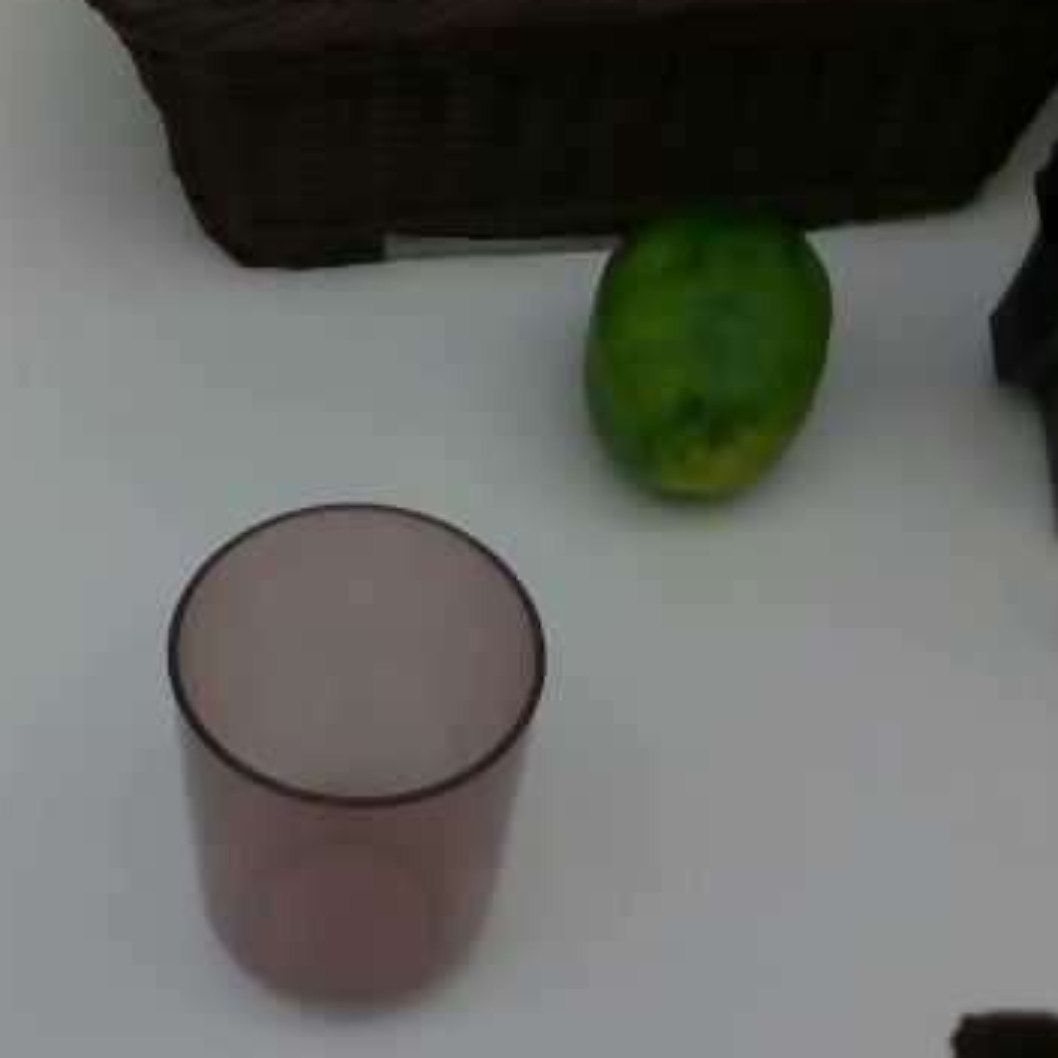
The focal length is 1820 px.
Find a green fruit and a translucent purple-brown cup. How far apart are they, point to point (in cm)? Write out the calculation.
Green fruit: pixel (707, 344), depth ≈ 44.9 cm
Translucent purple-brown cup: pixel (353, 641), depth ≈ 38.0 cm
Offset across the image ≈ 11.5 cm
Depth offset = 44.9 - 38.0 = 6.9 cm
Distance = √(offset across the image² + depth offset²) = √(11.5² + 6.9²) = 13.4 cm
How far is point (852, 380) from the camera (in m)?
0.52
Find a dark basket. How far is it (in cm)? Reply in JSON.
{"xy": [368, 73], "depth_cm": 48.5}
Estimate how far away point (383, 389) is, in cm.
51.7
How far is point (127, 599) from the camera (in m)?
0.47
